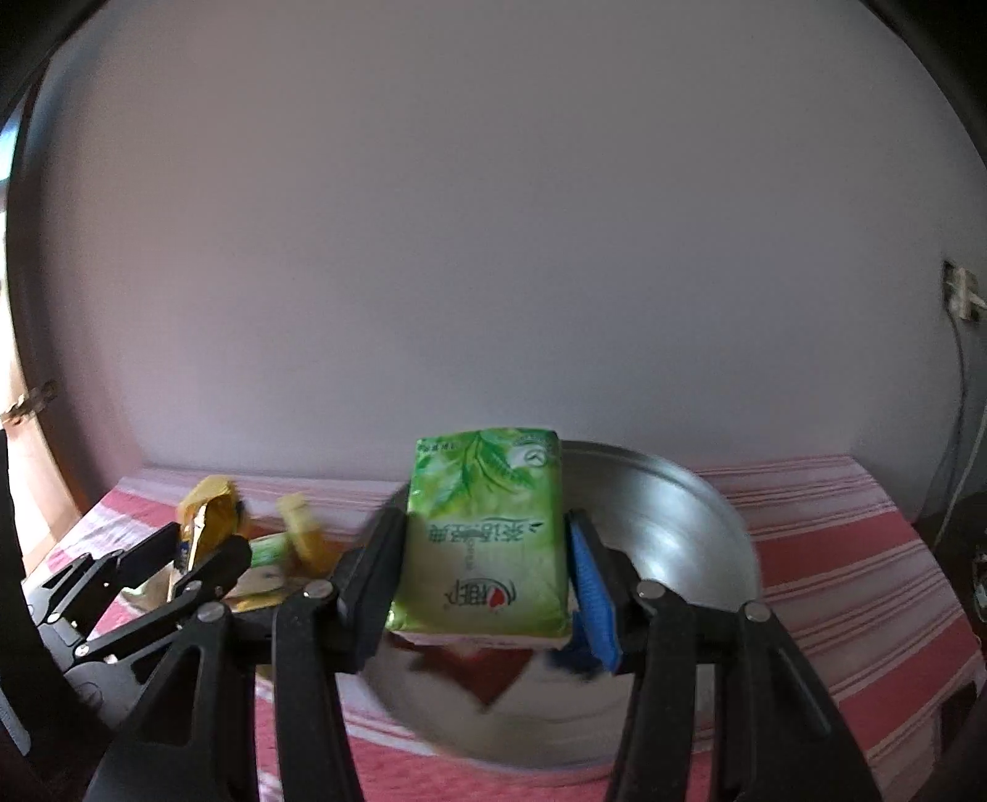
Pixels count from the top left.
Determine the physical width of the green tissue pack. Report lengths in millimeters. -> 45 mm
the green tissue pack or the steel bowl nearer to camera -> The green tissue pack is the nearer one.
If you stretched a string from the steel bowl at (691, 530) straight to the green tissue pack at (483, 537), how long would it be (millimeters)? -> Just about 202 mm.
